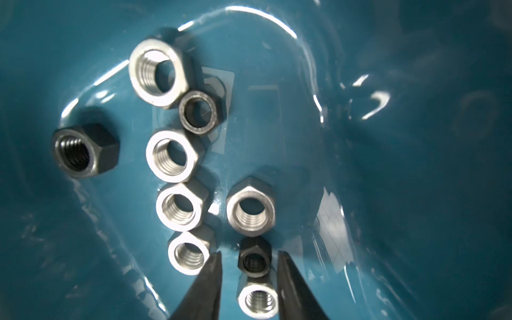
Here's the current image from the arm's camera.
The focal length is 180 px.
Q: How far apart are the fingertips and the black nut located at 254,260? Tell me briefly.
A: From the end effector fingertips to the black nut located at 254,260 it is 0.4cm.
